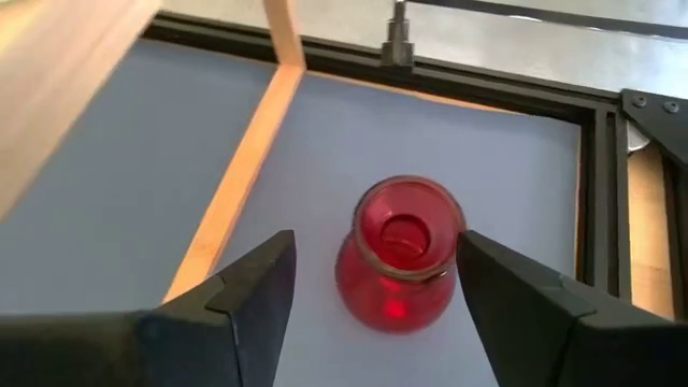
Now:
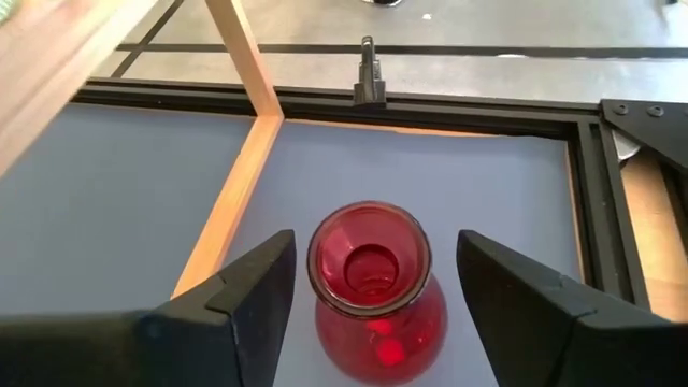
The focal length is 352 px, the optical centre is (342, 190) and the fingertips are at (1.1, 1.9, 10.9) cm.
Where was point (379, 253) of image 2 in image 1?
[414, 224]
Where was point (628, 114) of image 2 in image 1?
[645, 107]
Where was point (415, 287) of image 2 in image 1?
[444, 263]
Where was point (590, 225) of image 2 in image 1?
[591, 210]
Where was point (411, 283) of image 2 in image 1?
[442, 258]
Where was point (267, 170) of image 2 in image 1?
[286, 125]
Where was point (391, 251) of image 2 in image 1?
[427, 224]
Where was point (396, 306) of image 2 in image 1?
[421, 275]
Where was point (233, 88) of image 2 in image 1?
[255, 32]
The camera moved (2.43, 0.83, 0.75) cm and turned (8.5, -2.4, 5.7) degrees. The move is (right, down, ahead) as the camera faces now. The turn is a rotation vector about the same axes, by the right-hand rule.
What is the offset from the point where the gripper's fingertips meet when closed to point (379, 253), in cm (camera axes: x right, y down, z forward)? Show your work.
In image 1: (414, 224)
Lens distortion: small
Corrected for the turn = (414, 224) rotated by (-8.5, 2.4, -5.7) degrees = (437, 270)
Shift in x = 437 − 379 = 58 px
Pixels from centre = 437 − 342 = 95 px
Depth = (focal length × move right − pixels from centre × move ahead) ÷ shift = (352 × 2.43 − 95 × 0.75) ÷ 58 = (855.36 − 71.25) ÷ 58 = 784.11 ÷ 58 = 13.5 cm
Right of the camera = (x − centre x) × depth ÷ focal length = (379 − 342) × 13.5 ÷ 352 = 1.4 cm
Down from the camera = (y − centre y) × depth ÷ focal length = (253 − 190) × 13.5 ÷ 352 = 2.4 cm
From the fingertips = (right, down, depth) − fingertips = (1.4, 2.4, 13.5) − (1.1, 1.9, 10.9) = (0.3, 0.5, 2.6) cm
Would the fingertips close on that exact spot? no
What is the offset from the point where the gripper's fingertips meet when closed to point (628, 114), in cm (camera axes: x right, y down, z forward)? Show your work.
In image 1: (645, 107)
Lens distortion: small
Corrected for the turn = (645, 107) rotated by (-8.5, 2.4, -5.7) degrees = (654, 128)
Shift in x = 654 − 628 = 26 px
Pixels from centre = 654 − 342 = 312 px
Depth = (focal length × move right − pixels from centre × move ahead) ÷ shift = (352 × 2.43 − 312 × 0.75) ÷ 26 = (855.36 − 234) ÷ 26 = 621.36 ÷ 26 = 23.9 cm
Right of the camera ≈ 19.6 cm
Down from the camera ≈ -5.2 cm
From the fingertips = (right, down, depth) − fingertips = (19.6, -5.2, 23.9) − (1.1, 1.9, 10.9) = (18.5, -7.1, 13.0) cm
Would the fingertips close on that exact spot? no
